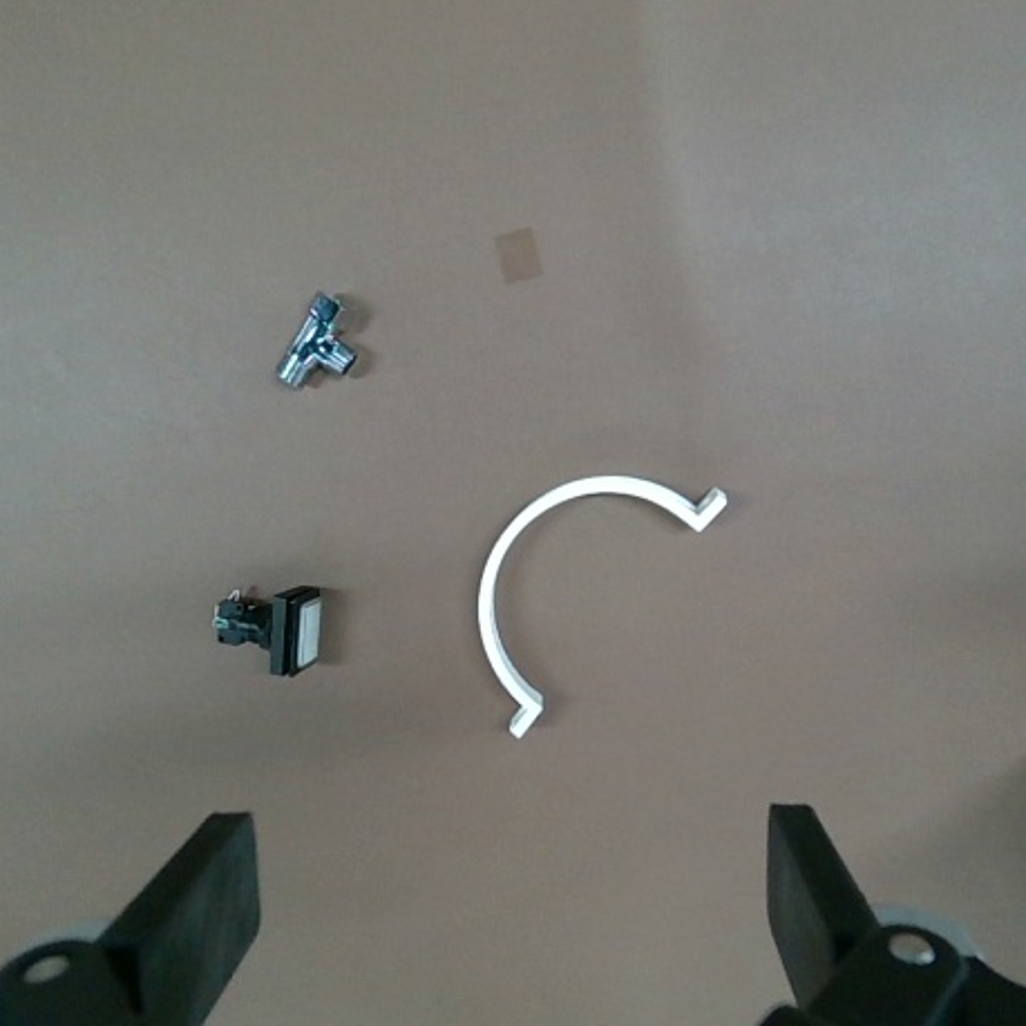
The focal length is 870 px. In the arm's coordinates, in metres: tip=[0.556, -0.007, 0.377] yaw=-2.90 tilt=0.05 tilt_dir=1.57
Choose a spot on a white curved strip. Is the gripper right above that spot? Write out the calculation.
White curved strip: pixel (700, 513)
Going straight down, the gripper lands at: (561, 516)
Error right in the picture ≈ 0.085 m
Error up in the picture ≈ 0.003 m
Picture right, in the arm's axes = (cos(yaw), sin(yaw)) = (cos(-2.90), sin(-2.90)) = (-0.971, -0.239)
Picture up, in the arm's axes = (-sin(yaw), cos(yaw)) = (0.239, -0.971)
Move = error right * picture right + error up * picture up = 0.085 * (-0.971, -0.239) + 0.003 * (0.239, -0.971) = (-0.082, -0.023) m
Goal = tip + move = (0.556, -0.007) + (-0.082, -0.023) = (0.474, -0.030) m
Length of the move = sqrt((-0.082)^2 + (-0.023)^2) = 0.085 m
Lined up (within 0.02 m)? 0.085 >= 0.02, so no
